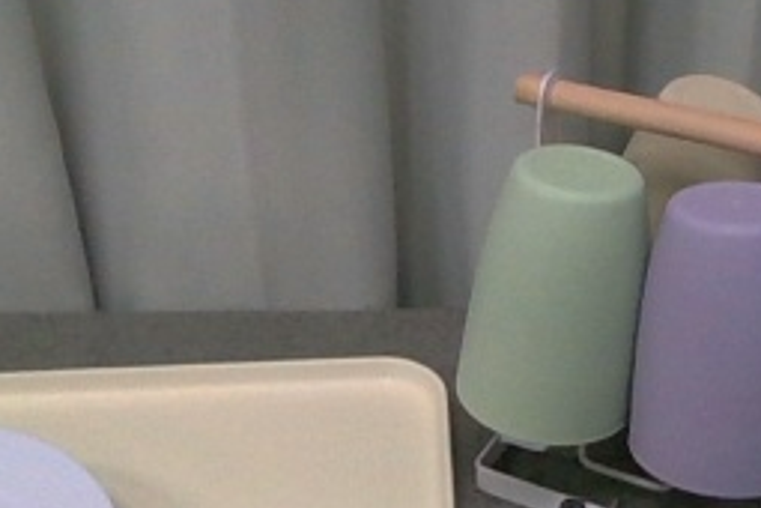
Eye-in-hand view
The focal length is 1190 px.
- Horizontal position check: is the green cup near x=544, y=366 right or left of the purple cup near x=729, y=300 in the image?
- left
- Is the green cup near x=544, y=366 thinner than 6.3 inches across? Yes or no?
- yes
